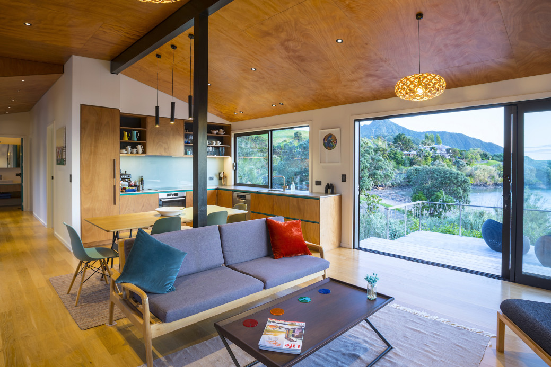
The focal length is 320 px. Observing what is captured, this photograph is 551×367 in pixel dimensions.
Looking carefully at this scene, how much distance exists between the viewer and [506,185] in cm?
382

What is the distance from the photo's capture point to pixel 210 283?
104 inches

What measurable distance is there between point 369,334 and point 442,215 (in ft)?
9.77

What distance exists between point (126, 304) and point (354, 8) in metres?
3.34

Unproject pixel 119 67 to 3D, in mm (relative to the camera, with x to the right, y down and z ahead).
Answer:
(-2538, -1887, 5001)

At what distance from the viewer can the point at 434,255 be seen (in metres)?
4.84

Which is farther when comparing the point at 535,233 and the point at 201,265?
the point at 535,233

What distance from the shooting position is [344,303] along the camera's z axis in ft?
7.58

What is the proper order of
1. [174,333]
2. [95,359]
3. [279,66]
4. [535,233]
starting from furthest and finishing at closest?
[279,66], [535,233], [174,333], [95,359]

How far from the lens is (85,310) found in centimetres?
300

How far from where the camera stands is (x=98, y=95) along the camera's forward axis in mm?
5208

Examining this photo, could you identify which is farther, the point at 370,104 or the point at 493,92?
the point at 370,104

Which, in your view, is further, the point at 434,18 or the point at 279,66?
the point at 279,66

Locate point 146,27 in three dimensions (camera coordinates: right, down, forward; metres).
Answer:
(-1.70, -2.06, 4.04)

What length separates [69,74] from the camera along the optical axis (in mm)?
5041

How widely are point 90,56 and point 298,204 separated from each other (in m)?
4.21

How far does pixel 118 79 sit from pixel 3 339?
14.0ft

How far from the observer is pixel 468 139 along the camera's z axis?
4.33 metres

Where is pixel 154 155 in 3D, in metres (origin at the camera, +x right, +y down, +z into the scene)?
(-2.49, -0.58, 6.40)

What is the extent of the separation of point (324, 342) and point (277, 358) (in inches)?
11.6

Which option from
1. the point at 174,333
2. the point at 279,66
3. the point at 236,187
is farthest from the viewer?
the point at 236,187

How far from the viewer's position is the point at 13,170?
10.5 meters

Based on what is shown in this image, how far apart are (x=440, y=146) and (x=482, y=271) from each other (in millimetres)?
1770
